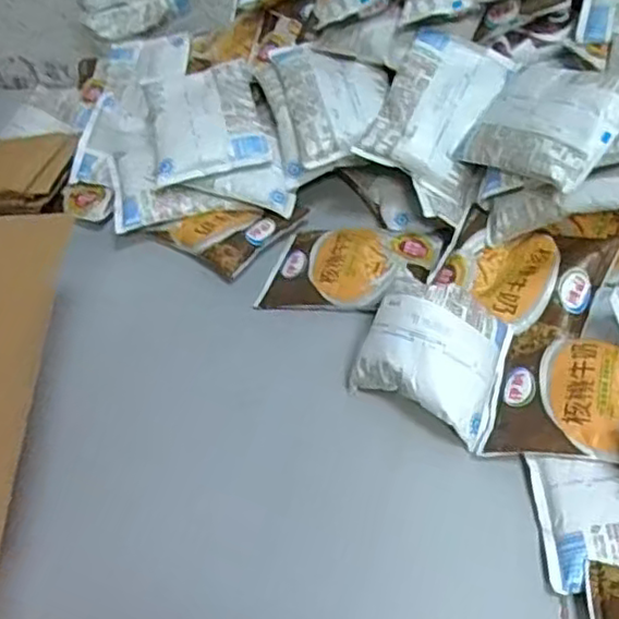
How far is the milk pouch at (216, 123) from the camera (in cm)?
62.1
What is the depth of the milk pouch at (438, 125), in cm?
56.2
